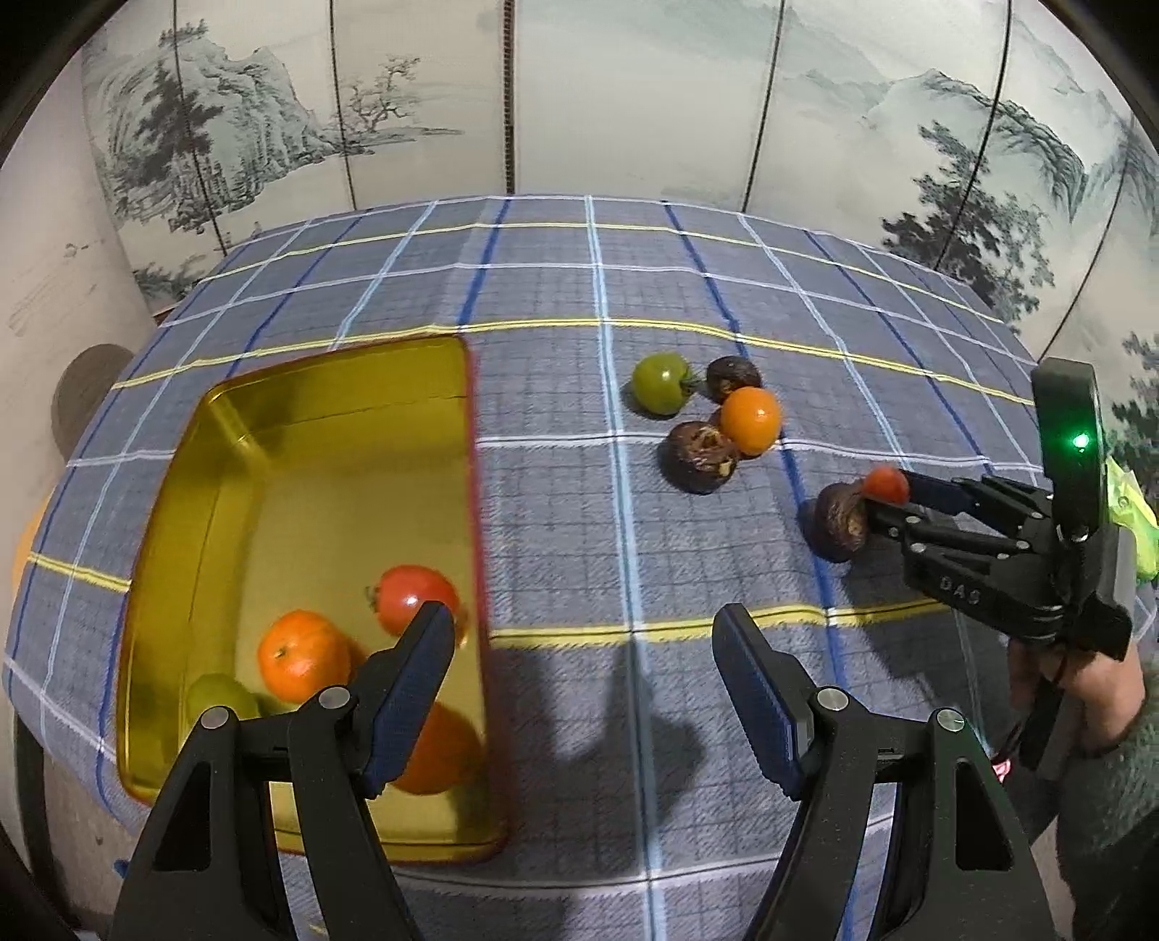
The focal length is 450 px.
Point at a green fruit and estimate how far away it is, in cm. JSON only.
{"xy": [661, 377], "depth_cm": 23.7}
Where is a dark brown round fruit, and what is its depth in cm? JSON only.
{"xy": [839, 534], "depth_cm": 19.3}
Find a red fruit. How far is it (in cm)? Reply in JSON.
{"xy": [400, 593], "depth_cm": 15.8}
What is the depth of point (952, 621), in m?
0.181
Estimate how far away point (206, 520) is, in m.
0.191
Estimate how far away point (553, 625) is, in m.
0.183
